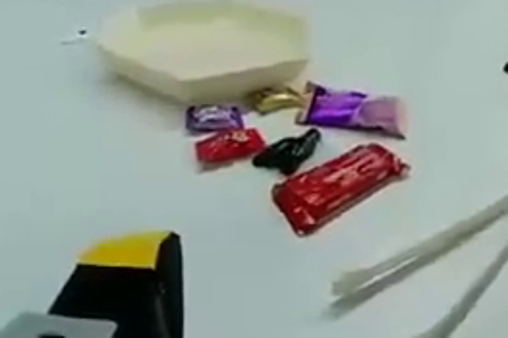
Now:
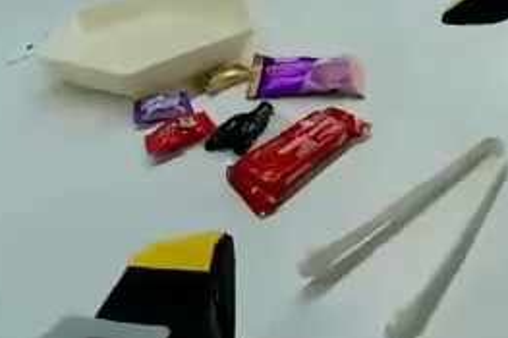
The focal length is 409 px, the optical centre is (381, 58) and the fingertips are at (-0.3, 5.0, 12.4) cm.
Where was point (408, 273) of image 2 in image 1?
[428, 303]
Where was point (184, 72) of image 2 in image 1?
[241, 87]
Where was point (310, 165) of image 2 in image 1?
[350, 194]
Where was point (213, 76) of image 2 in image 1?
[266, 96]
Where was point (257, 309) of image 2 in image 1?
[285, 320]
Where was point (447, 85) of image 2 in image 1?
[484, 138]
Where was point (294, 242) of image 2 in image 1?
[328, 263]
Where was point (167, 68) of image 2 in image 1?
[225, 81]
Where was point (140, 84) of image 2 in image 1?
[194, 91]
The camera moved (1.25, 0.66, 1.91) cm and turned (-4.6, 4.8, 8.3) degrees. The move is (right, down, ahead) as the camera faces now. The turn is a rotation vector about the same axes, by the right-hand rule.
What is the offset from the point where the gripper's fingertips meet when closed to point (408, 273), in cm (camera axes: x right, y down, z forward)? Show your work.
Match in image 1: (428, 303)
Lens distortion: too large to triangulate
Depth by eye: about 16.4 cm
Right of the camera: about 1.2 cm
Down from the camera: about 9.6 cm
From the fingertips = (right, down, depth) - fingertips = (1.2, 9.6, 16.4) - (-0.3, 5.0, 12.4) = (1.5, 4.6, 4.0) cm
Between the fingers? no
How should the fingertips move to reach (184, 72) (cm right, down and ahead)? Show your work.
Match in image 1: (241, 87)
Lens distortion: too large to triangulate
Depth by eye: about 28.0 cm
Right of the camera: about -14.7 cm
Down from the camera: about 1.1 cm
From the fingertips = (right, down, depth) - fingertips = (-14.7, 1.1, 28.0) - (-0.3, 5.0, 12.4) = (-14.4, -3.9, 15.6) cm
Between the fingers? no
